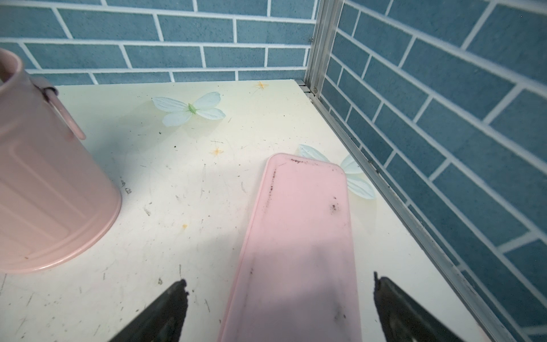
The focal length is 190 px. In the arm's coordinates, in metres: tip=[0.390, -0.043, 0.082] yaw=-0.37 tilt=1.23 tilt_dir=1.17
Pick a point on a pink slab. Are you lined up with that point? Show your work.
Pink slab: pixel (299, 237)
Where the gripper would land if lowered vertically: (271, 308)
Error right in the image ≈ 0.022 m
Error up in the image ≈ 0.048 m
Image right, in the arm's axes = (cos(yaw), sin(yaw)) = (cos(-0.37), sin(-0.37)) = (0.932, -0.362)
Image up, in the arm's axes = (-sin(yaw), cos(yaw)) = (0.362, 0.932)
Move = error right × image right + error up × image up = 0.022 × (0.932, -0.362) + 0.048 × (0.362, 0.932) = (0.038, 0.037) m
Goal = tip + move = (0.390, -0.043) + (0.038, 0.037) = (0.428, -0.006) m
Distance to move = √(0.038² + 0.037²) = 0.053 m
Lined up (within 0.02 m)? 0.053 ≥ 0.02, so no
